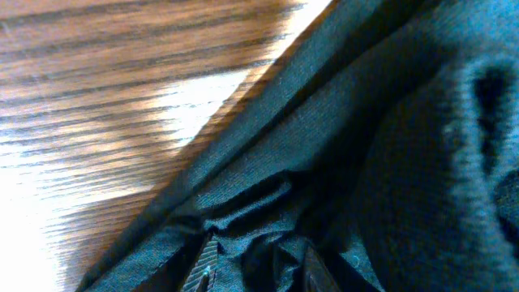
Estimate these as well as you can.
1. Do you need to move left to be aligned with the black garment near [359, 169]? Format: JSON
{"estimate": false}
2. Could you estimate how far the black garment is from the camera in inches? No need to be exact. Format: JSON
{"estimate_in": 3}
